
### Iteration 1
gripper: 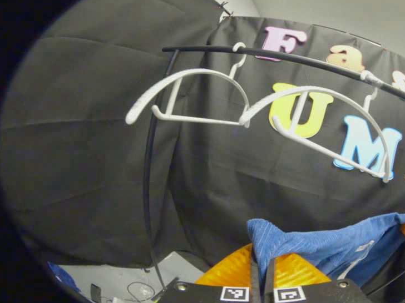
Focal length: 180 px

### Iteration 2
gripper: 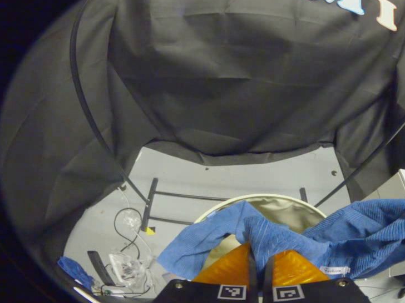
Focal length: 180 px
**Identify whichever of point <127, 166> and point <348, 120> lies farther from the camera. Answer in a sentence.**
Point <127, 166> lies farther out.

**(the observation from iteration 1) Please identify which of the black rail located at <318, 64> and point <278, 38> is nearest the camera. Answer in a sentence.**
The black rail located at <318, 64> sits closer.

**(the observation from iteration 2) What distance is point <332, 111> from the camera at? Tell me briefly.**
Approximately 79 centimetres.

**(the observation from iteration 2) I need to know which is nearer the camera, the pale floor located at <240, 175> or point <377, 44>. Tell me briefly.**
Point <377, 44>.

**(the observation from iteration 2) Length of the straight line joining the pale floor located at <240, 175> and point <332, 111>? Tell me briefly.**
Best guess: 72 centimetres.

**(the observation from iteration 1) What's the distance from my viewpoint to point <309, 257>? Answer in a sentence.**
Point <309, 257> sits about 11 centimetres away.

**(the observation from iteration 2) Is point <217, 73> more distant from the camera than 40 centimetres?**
yep

